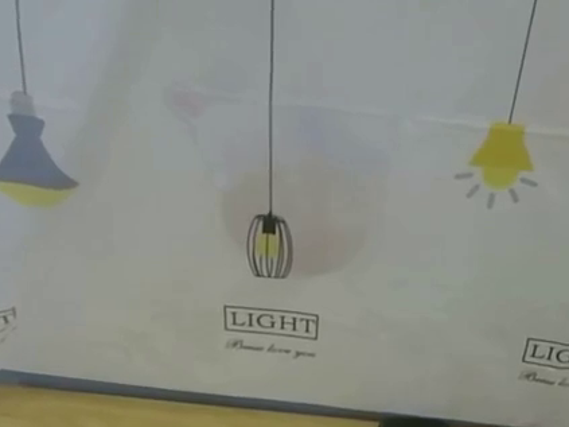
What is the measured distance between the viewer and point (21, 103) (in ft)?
1.926

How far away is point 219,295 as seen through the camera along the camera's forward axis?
657 mm

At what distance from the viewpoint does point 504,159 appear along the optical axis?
1.788 feet

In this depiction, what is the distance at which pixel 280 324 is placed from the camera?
0.661 m

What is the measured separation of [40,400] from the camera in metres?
0.758

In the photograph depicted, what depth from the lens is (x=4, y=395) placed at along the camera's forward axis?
0.774 meters

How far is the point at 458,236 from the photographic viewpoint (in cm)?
58.5

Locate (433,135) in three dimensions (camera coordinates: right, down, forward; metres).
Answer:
(0.121, -0.071, 0.550)

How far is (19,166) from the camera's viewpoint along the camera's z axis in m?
0.609

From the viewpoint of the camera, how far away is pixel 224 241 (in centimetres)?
63.1
